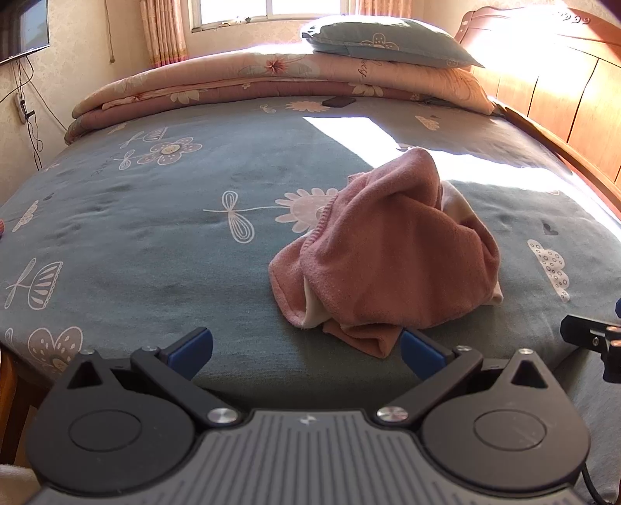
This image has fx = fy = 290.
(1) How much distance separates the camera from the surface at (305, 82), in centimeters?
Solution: approx. 96.3cm
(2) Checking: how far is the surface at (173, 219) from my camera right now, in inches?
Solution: approx. 17.2in
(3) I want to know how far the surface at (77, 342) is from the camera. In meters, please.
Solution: approx. 0.277m
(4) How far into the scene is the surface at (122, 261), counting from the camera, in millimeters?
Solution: approx. 373mm
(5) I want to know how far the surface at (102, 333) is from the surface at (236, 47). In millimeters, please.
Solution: approx. 2674mm
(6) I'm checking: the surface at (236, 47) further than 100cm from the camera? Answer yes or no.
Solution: yes
